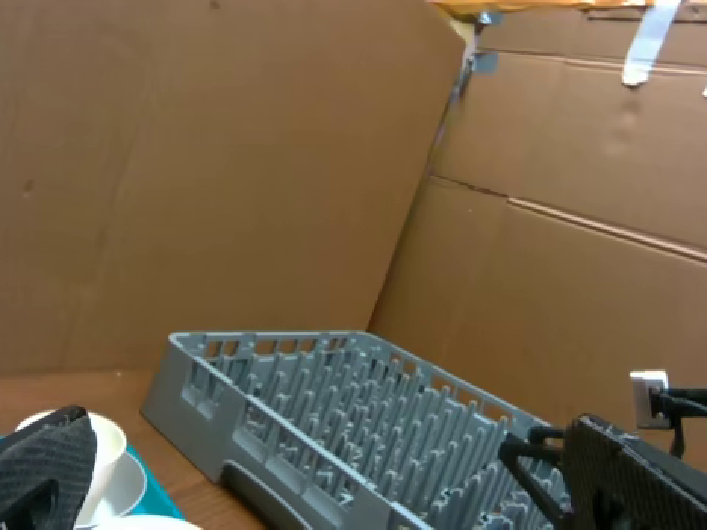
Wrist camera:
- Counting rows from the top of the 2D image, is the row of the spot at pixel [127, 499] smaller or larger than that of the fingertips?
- larger
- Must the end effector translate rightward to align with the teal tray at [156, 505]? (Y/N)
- N
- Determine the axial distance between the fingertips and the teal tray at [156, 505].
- ~23.3 centimetres
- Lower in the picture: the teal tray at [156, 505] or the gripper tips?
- the teal tray at [156, 505]
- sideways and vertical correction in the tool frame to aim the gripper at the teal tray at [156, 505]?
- left 16.1 centimetres and down 33.0 centimetres
